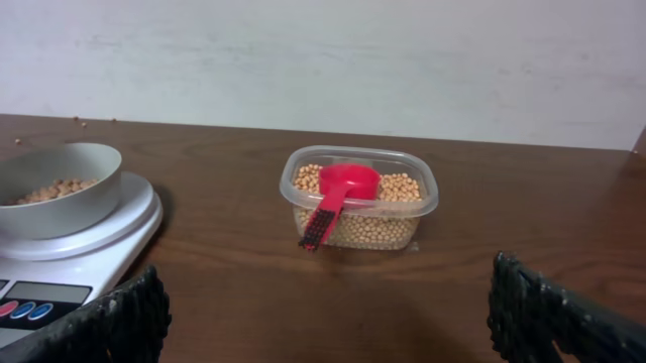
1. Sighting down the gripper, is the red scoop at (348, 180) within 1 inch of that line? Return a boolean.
False
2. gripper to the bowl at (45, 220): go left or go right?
Left.
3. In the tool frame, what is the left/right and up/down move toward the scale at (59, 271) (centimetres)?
22.6 centimetres left, then 11.8 centimetres down.
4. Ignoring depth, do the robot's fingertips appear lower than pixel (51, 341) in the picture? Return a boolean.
False.
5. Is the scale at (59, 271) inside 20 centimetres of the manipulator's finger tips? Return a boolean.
False
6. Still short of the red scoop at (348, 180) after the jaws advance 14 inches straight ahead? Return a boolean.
False
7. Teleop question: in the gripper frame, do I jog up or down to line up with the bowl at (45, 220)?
Down.
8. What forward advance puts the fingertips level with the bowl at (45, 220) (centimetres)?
15.8 centimetres.
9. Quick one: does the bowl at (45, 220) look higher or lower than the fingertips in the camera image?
Higher.
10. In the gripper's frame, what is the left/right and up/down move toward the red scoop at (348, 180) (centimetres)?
2.8 centimetres right, then 7.2 centimetres down.
